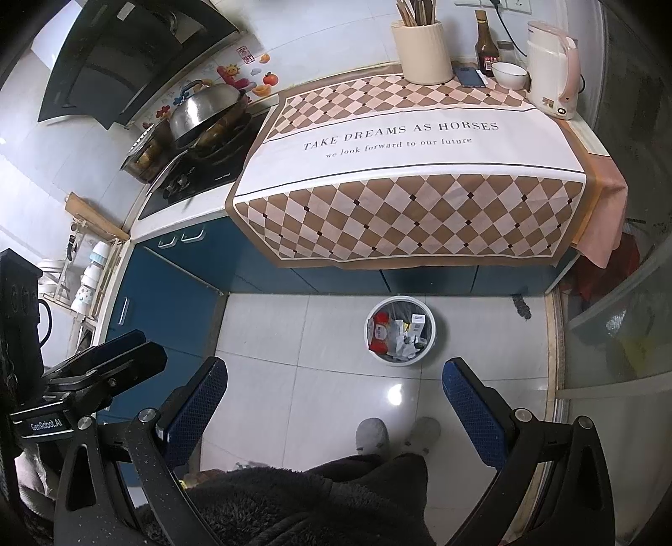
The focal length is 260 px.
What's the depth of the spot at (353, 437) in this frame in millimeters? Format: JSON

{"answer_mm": 963}

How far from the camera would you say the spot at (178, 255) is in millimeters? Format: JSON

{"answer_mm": 999}

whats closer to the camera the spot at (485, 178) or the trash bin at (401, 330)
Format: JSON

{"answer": "spot at (485, 178)"}

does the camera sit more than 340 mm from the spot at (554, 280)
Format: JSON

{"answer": true}

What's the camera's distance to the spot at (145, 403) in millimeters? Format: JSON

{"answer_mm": 885}

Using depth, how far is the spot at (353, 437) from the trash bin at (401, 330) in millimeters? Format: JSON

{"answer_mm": 509}

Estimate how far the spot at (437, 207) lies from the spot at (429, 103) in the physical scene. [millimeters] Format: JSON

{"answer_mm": 296}

